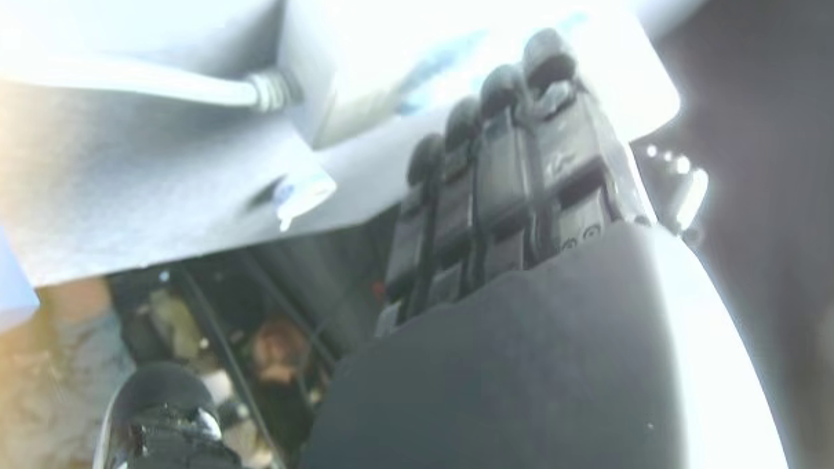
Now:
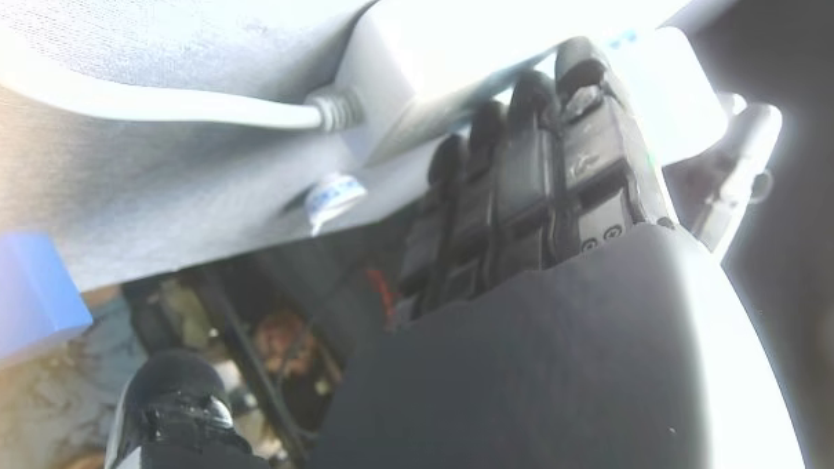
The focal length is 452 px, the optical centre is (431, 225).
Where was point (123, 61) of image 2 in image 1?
[43, 28]
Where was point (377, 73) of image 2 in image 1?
[310, 47]
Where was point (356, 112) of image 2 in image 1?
[294, 90]
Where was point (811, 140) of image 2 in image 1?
[785, 132]
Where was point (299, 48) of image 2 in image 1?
[233, 23]
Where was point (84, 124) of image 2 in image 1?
[14, 95]
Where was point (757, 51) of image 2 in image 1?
[730, 47]
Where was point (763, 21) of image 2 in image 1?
[734, 17]
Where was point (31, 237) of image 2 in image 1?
out of view
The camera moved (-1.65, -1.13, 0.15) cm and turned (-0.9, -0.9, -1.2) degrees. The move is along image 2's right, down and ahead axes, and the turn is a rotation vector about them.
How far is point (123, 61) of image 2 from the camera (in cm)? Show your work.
Match in image 1: (43, 28)
Lens distortion: small
Without the rotation = (43, 28) rotated by (0.9, 0.9, 1.2) degrees = (57, 14)
Shift in x = 57 - 123 = -66 px
Pixels from centre = 57 - 431 = -374 px
Depth = (focal length * move right - pixels from centre * move ahead) / shift = (452 * (-1.65) - (-374) * 0.15) / (-66) = (-745.8 - (-56.1)) / (-66) = -689.7 / (-66) = 10.5 cm
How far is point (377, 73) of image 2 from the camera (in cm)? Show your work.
Match in image 1: (310, 47)
Lens distortion: small
Without the rotation = (310, 47) rotated by (0.9, 0.9, 1.2) degrees = (321, 37)
Shift in x = 321 - 377 = -56 px
Pixels from centre = 321 - 431 = -110 px
Depth = (focal length * move right - pixels from centre * move ahead) / shift = (452 * (-1.65) - (-110) * 0.15) / (-56) = (-745.8 - (-16.5)) / (-56) = -729.3 / (-56) = 13.0 cm
